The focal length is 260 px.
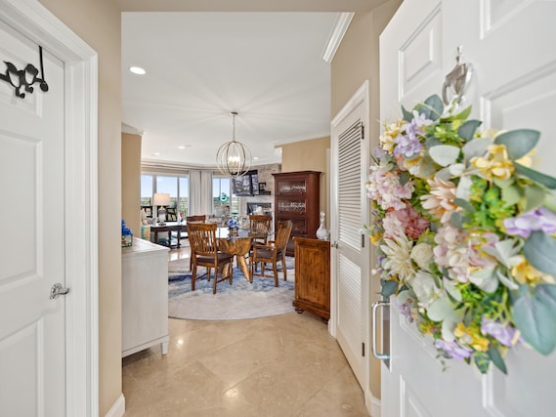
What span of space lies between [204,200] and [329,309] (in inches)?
285

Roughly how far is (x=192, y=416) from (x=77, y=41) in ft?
7.07

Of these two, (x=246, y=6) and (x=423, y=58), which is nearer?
(x=423, y=58)

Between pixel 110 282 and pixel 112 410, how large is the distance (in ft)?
2.46

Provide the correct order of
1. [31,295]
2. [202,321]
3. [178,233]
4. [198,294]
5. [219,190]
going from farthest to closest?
[219,190] > [178,233] > [198,294] > [202,321] > [31,295]

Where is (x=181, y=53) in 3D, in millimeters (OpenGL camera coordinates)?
(-873, 1392, -2328)

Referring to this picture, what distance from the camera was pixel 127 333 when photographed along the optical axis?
2.04 meters

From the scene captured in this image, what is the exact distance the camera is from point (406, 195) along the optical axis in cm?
65

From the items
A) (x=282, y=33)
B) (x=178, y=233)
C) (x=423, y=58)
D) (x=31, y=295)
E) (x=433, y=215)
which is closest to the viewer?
(x=433, y=215)

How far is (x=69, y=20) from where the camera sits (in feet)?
3.83

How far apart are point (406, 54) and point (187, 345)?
2681mm

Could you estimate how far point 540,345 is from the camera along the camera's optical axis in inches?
14.7

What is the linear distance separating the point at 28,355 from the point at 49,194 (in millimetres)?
695

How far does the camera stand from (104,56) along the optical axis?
55.9 inches

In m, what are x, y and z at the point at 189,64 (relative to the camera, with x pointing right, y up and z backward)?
(-0.87, 1.39, -2.53)

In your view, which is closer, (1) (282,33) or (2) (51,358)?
(2) (51,358)

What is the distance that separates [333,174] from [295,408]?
1849 millimetres

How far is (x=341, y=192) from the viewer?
2.35 meters

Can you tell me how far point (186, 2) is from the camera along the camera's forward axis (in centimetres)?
153

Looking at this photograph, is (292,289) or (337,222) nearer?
(337,222)

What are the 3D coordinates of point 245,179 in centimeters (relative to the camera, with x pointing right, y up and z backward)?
(-107, 95, -853)

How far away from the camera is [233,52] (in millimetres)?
2330

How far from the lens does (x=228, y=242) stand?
3907 millimetres
